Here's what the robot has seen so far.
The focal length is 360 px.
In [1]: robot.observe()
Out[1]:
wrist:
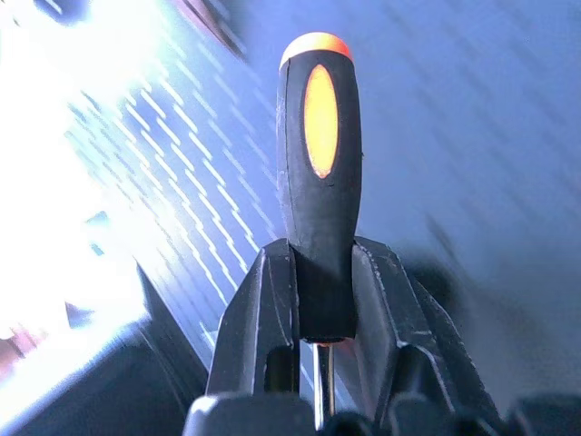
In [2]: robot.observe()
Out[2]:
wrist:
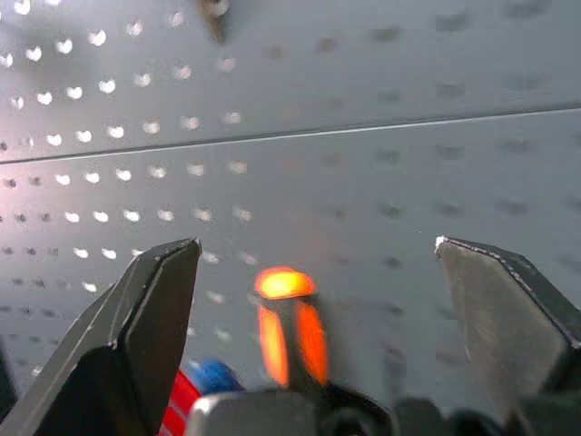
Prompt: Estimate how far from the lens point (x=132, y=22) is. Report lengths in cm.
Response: 20.3cm

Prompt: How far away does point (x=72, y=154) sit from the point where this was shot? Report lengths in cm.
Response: 24.1cm

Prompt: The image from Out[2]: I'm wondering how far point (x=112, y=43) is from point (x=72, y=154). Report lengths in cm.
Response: 8.1cm

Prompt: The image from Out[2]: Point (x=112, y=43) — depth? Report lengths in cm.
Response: 21.0cm

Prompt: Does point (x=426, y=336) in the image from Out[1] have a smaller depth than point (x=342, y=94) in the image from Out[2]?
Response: yep

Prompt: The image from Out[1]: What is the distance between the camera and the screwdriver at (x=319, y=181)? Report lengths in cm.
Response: 8.8cm

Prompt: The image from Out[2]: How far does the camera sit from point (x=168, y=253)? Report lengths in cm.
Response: 8.3cm

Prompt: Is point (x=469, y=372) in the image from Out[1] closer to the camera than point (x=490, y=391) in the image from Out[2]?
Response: yep

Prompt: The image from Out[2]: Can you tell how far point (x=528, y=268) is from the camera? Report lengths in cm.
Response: 7.6cm

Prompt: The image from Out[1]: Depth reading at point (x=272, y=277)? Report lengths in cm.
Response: 7.7cm

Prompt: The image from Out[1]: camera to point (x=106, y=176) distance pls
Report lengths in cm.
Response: 39.5cm

